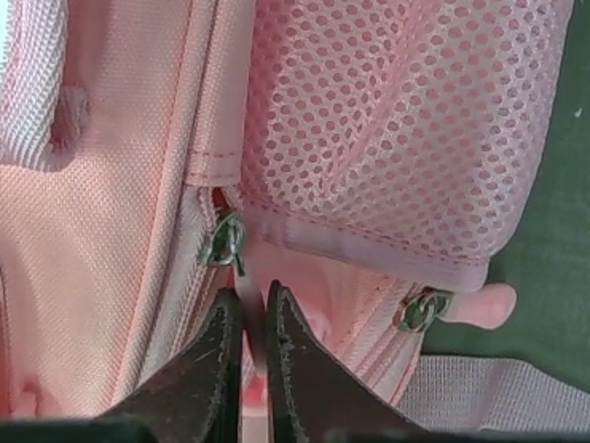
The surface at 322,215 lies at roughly 145 millimeters from the camera.
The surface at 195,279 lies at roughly 132 millimeters from the camera.
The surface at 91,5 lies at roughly 112 millimeters from the camera.
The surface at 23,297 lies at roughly 139 millimeters from the camera.
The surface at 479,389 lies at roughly 198 millimeters from the camera.
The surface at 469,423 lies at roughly 200 millimeters from the camera.
